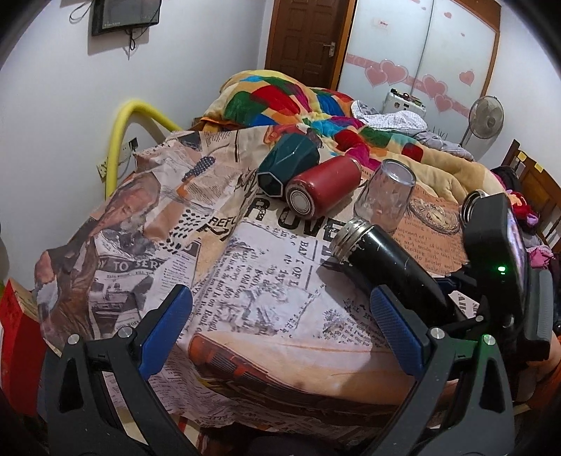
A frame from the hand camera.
The point at (x=284, y=266) and the point at (x=448, y=157) differ in depth, and the closer of them is the point at (x=284, y=266).
Relative to the camera, the point at (x=339, y=104) sits at a depth of 89.3 cm.
The point at (x=216, y=124) has a depth from the camera of 70.4 cm.
For the point at (x=352, y=52) versus the point at (x=299, y=231), the deeper object is the point at (x=352, y=52).
From where the picture was taken, the point at (x=189, y=59) is about 110.4 cm away.
